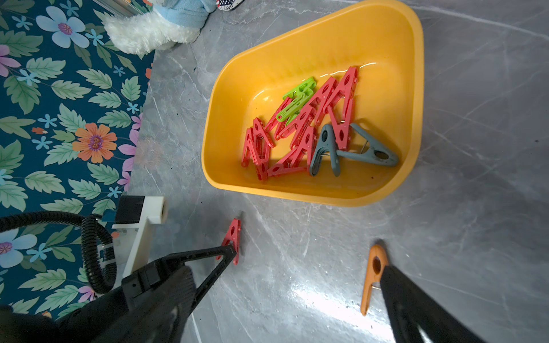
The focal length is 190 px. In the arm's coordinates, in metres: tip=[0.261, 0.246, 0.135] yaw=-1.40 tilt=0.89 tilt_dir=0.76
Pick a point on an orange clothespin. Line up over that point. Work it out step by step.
Orange clothespin: at (378, 261)
Spot straight below the gripper: (353, 246)
Offset right in the picture ≈ 0.024 m
Offset up in the picture ≈ -0.010 m
Picture right, in the arm's axes = (cos(yaw), sin(yaw)) = (cos(-1.40), sin(-1.40)) = (0.170, -0.985)
Picture up, in the arm's axes = (-sin(yaw), cos(yaw)) = (0.985, 0.170)
Move = offset right × picture right + offset up × picture up = 0.024 × (0.170, -0.985) + (-0.010) × (0.985, 0.170) = (-0.006, -0.025) m
New position = tip + move = (0.261, 0.246) + (-0.006, -0.025) = (0.255, 0.221) m
Distance to move = √((-0.006)² + (-0.025)²) = 0.026 m
Lined up to begin with (within 0.02 m)? 0.026 ≥ 0.02, so no
